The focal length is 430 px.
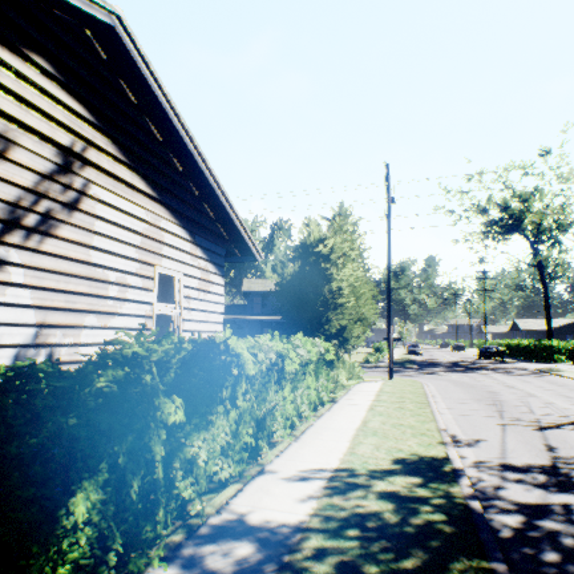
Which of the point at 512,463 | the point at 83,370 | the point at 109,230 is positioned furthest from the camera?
the point at 512,463

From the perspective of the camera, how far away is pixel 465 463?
322 inches

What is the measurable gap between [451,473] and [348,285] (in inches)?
403

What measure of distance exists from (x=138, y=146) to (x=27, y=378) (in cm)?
545

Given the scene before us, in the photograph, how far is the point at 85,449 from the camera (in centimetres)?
316

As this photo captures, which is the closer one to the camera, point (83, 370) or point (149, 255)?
point (83, 370)

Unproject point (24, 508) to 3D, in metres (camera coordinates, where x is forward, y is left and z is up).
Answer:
(2.87, 1.87, -1.58)

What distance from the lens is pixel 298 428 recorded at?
34.0 ft

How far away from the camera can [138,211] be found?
7.14m

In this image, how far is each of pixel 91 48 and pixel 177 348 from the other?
15.2 feet

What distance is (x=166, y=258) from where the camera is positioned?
26.1ft

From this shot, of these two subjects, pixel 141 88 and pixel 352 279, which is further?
pixel 352 279

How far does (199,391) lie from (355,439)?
16.7 feet

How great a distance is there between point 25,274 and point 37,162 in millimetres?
1398

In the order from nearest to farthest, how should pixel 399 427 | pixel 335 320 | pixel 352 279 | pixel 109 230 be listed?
1. pixel 109 230
2. pixel 399 427
3. pixel 335 320
4. pixel 352 279

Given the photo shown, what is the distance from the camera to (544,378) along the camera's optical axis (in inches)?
1082

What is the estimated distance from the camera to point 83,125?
19.5 ft

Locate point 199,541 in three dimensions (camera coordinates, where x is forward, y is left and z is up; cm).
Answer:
(449, 96, -278)

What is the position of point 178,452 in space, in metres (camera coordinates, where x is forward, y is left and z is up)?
(5.04, 1.33, -2.02)

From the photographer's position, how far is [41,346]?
16.7 ft

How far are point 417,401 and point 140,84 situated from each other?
13165 millimetres

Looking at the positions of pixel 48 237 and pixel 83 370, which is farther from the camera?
pixel 48 237

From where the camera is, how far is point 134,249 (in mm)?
6998
